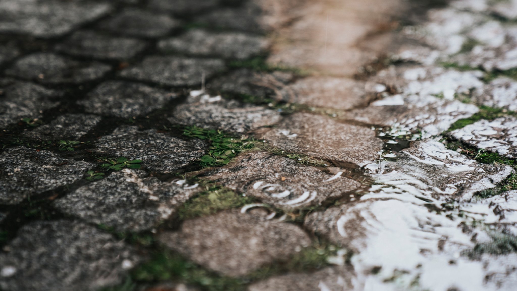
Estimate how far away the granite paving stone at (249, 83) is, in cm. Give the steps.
Edge pixels: (212, 80), (285, 86)
True span ≈ 7.5 cm
Span in the image = √((285 - 212)² + (86 - 80)²) = 73 px
Focal length ≈ 1850 px
Depth = focal length · true span / span in the image = 1850 · 7.5 / 73 = 190.1 cm
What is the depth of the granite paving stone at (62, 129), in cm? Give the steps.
Edge pixels: (23, 135), (100, 118)
True span ≈ 7.7 cm
Span in the image = √((100 - 23)² + (135 - 118)²) = 79 px
Depth = focal length · true span / span in the image = 1850 · 7.7 / 79 = 180.3 cm
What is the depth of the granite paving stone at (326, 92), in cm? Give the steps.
Edge pixels: (283, 88), (375, 97)
True span ≈ 9.3 cm
Span in the image = √((375 - 283)² + (97 - 88)²) = 92 px
Depth = focal length · true span / span in the image = 1850 · 9.3 / 92 = 187.0 cm
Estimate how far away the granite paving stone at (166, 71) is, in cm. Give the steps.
Edge pixels: (120, 71), (222, 71)
True span ≈ 10.6 cm
Span in the image = 222 - 120 = 102 px
Depth = focal length · true span / span in the image = 1850 · 10.6 / 102 = 192.3 cm
